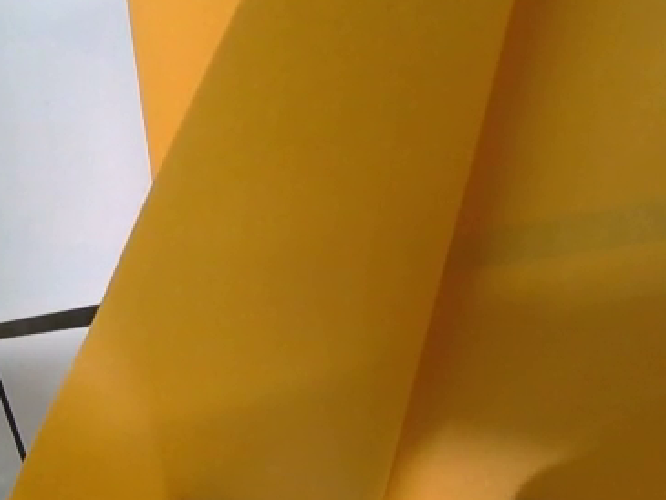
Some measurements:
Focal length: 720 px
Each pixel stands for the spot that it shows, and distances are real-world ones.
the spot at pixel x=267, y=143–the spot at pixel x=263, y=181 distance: 0.4 cm.
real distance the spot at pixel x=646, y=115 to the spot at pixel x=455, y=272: 2.8 cm.
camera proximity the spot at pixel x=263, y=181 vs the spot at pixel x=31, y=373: The spot at pixel x=263, y=181.
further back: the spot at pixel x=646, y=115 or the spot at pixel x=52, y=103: The spot at pixel x=52, y=103.
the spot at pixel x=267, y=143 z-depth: 8.2 cm.
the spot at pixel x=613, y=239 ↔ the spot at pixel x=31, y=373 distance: 14.0 cm.
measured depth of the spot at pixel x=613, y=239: 7.5 cm.
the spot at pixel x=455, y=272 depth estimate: 8.7 cm.
